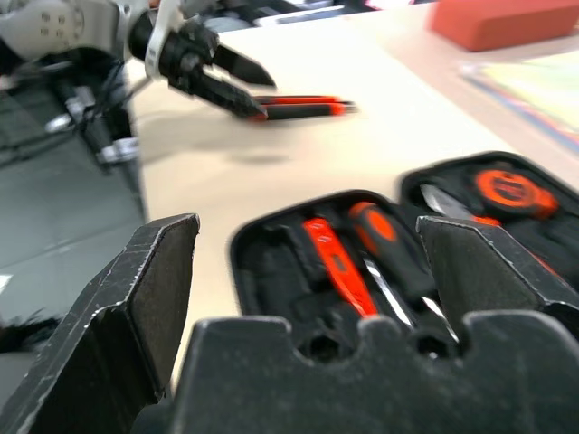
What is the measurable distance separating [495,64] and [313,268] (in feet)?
1.529

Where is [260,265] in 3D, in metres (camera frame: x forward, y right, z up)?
(0.267, -0.018, -0.038)

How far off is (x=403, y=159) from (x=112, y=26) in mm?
311

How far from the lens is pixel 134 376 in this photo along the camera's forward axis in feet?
0.204

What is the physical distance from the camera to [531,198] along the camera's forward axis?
0.953ft

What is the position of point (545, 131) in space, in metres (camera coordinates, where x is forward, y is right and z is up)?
(0.397, 0.290, 0.092)

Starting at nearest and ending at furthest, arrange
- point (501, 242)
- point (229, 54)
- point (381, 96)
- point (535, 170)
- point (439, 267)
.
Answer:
point (501, 242) → point (439, 267) → point (535, 170) → point (229, 54) → point (381, 96)

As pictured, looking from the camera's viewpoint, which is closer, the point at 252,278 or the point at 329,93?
the point at 252,278

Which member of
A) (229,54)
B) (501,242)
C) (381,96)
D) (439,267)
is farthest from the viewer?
(381,96)

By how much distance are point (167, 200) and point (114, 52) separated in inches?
6.57

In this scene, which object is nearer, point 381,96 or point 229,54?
point 229,54

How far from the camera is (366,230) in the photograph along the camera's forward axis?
27.1 cm

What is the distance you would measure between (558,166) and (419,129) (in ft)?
0.457

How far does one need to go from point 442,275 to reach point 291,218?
195 millimetres

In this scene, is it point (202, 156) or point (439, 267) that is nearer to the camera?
point (439, 267)

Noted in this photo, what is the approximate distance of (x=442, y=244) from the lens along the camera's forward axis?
89 millimetres

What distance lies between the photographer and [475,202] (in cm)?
29.3

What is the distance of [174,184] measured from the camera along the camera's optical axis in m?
0.341

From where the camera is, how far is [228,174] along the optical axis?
13.84 inches

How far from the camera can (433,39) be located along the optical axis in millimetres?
604

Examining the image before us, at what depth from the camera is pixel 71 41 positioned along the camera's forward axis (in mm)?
334

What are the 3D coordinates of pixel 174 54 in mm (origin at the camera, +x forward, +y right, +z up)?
(330, -102, 147)

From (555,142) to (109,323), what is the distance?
465 millimetres
